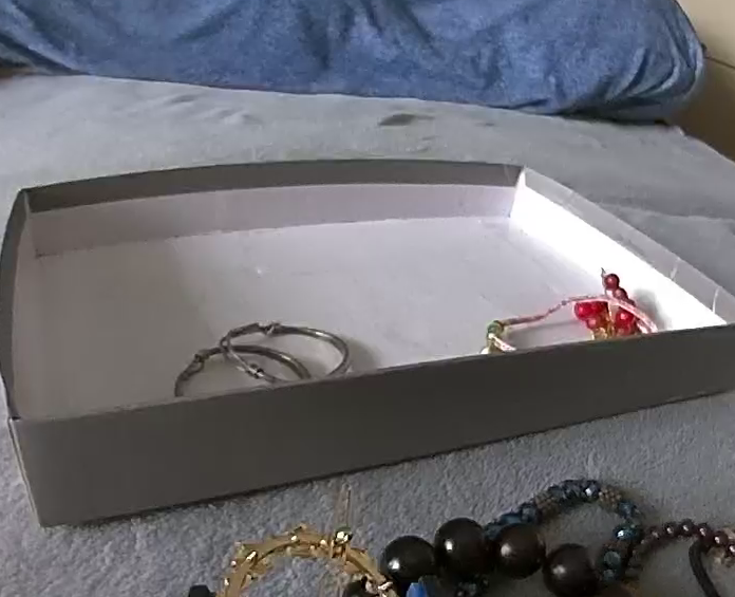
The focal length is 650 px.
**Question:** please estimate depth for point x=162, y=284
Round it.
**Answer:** Approximately 27 cm

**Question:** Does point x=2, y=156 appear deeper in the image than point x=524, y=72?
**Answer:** No

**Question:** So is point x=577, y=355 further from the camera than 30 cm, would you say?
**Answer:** No

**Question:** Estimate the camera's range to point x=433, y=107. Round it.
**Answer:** Approximately 84 cm

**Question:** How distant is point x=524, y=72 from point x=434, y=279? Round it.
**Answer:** Approximately 77 cm

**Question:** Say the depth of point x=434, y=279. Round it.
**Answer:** Approximately 31 cm

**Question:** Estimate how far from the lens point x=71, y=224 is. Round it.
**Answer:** Approximately 29 cm

